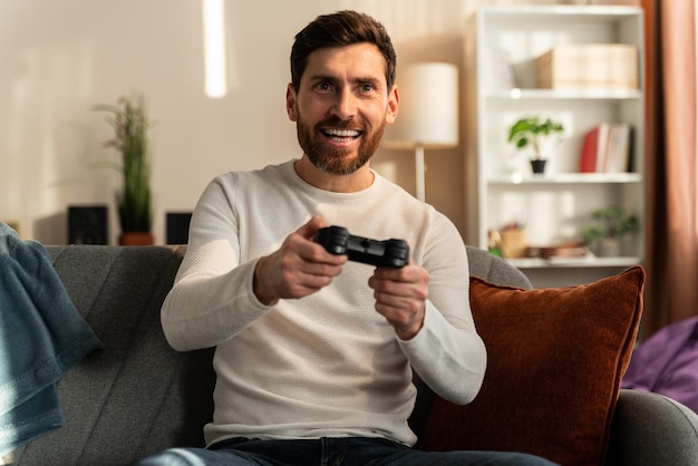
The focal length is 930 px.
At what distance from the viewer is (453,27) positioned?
4.60m

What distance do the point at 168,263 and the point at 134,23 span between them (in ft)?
9.15

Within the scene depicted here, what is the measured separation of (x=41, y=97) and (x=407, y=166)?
178cm

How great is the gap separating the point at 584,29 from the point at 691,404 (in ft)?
8.45

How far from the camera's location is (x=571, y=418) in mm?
1540

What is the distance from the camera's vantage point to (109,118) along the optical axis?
4402mm

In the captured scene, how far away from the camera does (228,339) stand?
5.02 feet

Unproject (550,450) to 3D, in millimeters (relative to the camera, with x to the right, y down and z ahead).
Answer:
(334, 362, 1539)

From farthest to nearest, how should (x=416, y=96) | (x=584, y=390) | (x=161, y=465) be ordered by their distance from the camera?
(x=416, y=96) > (x=584, y=390) > (x=161, y=465)

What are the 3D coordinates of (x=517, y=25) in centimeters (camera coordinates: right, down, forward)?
(82, -102, 452)

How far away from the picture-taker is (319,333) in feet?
5.30

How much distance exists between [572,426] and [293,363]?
0.48 meters

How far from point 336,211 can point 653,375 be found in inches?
58.5

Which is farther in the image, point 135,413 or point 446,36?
point 446,36

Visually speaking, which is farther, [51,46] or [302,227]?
[51,46]

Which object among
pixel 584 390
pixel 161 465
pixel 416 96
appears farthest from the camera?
pixel 416 96

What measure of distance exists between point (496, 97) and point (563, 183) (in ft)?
1.80

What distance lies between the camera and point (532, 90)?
4.34 meters

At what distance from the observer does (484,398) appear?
165cm

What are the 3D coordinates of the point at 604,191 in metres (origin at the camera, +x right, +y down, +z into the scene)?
(1.26, -0.21, 4.55)

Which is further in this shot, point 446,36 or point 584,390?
point 446,36

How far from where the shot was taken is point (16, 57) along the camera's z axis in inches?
172

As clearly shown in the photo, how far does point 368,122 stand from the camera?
1767 mm
